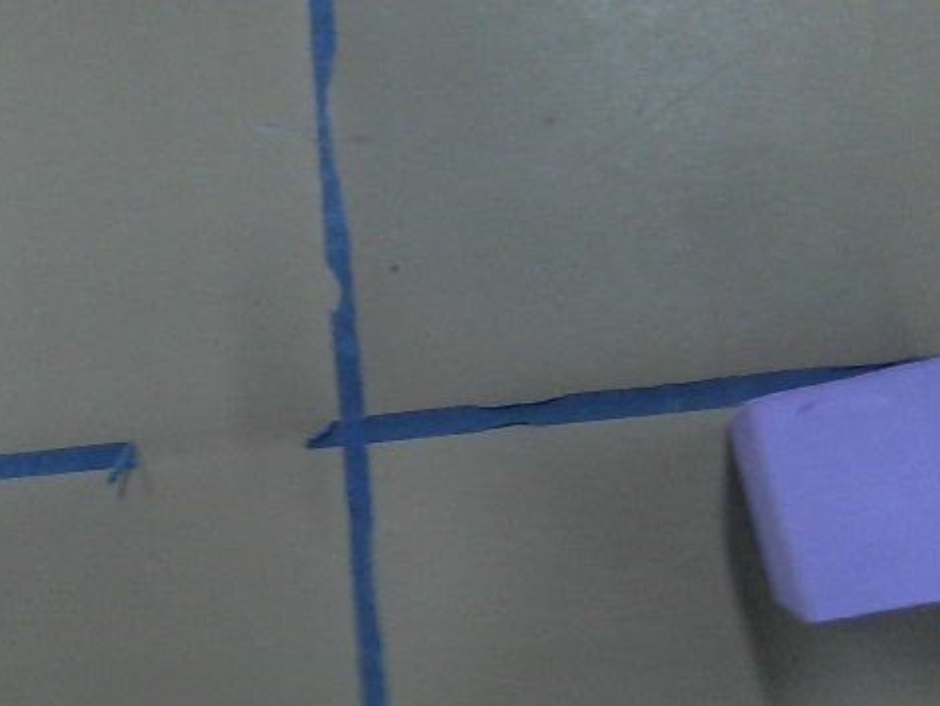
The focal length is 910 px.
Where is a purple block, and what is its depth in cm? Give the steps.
Position in the image: (881, 476)
Opposite edges: (863, 375), (912, 604)
Span in the image = sqrt((912 - 863)**2 + (604 - 375)**2) = 234 px
Actual span ~ 6.8 cm
Distance from the camera = focal length * actual span / span in the image = 910 * 6.8 / 234 = 26.4 cm
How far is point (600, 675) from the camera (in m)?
0.311
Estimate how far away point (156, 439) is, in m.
0.345
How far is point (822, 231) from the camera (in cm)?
29.5
